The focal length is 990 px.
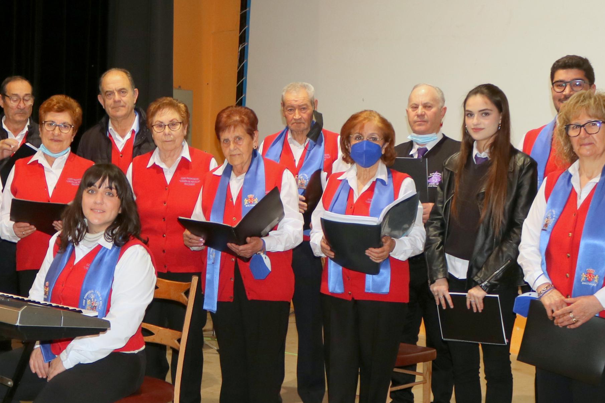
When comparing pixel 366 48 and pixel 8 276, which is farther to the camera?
pixel 366 48

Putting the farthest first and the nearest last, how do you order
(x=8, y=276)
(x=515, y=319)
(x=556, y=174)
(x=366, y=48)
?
1. (x=366, y=48)
2. (x=515, y=319)
3. (x=8, y=276)
4. (x=556, y=174)

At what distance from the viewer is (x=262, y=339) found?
13.9ft

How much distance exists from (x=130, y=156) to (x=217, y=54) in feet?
12.7

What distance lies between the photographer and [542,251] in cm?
360

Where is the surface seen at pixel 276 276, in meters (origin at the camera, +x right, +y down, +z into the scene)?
(-0.11, 0.32, 4.20)

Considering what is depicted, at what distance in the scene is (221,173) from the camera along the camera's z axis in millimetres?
4392

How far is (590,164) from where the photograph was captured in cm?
352

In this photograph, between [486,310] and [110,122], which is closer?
[486,310]

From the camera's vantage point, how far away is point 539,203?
3.67 metres

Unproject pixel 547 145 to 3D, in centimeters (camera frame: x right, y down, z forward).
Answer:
(103, -23, 439)

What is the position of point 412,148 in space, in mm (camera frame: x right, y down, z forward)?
(497, -239, 4685)

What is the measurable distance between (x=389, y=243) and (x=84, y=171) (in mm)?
1354

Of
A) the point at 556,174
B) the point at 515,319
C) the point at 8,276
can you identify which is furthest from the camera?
the point at 515,319

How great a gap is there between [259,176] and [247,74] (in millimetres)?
4147

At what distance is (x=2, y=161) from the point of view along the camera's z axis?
16.6 ft

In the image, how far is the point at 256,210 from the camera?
12.8 ft

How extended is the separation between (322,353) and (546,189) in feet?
6.54

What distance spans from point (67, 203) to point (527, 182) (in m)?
1.89

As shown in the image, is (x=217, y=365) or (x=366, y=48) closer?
(x=217, y=365)

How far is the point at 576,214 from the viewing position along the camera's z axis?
3496 millimetres

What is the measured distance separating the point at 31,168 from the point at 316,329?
66.4 inches

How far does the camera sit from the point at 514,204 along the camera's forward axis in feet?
13.0
